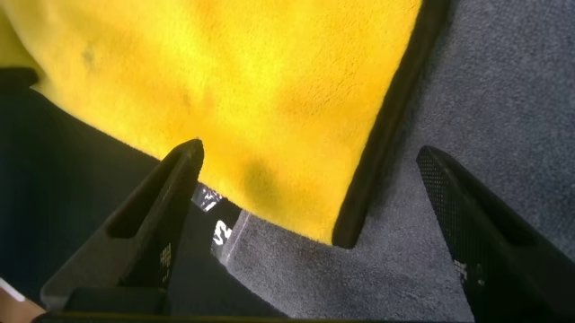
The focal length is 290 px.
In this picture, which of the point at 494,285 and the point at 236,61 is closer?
the point at 494,285

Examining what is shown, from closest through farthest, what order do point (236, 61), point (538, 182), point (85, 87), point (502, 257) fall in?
point (502, 257), point (538, 182), point (236, 61), point (85, 87)

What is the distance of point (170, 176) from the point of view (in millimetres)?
100

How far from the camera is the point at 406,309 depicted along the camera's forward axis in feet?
0.48

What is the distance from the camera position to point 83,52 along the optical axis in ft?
0.60

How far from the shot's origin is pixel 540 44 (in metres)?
0.11

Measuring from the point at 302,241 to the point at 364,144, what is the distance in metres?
0.07

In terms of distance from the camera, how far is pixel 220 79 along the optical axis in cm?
15.7

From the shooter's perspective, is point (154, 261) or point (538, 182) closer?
point (154, 261)

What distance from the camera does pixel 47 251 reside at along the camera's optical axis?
0.871 feet

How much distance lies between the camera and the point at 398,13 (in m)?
0.12

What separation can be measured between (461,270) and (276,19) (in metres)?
0.13

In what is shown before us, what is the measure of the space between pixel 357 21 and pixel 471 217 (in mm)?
89

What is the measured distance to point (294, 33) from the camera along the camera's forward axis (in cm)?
13.6

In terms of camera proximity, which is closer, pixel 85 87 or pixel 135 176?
pixel 85 87

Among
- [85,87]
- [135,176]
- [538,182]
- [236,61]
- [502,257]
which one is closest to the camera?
[502,257]

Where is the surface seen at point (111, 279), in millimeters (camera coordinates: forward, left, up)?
(66, 39, -26)

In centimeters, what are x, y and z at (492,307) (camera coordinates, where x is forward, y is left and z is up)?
(8.0, -5.7, -4.0)

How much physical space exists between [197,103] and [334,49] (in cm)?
8.2

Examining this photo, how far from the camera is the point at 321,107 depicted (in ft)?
0.45

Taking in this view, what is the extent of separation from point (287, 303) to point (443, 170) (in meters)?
0.11

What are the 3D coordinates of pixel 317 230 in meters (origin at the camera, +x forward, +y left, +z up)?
(0.138, -0.015, -0.031)

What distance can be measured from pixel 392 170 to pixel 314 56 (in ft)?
0.21
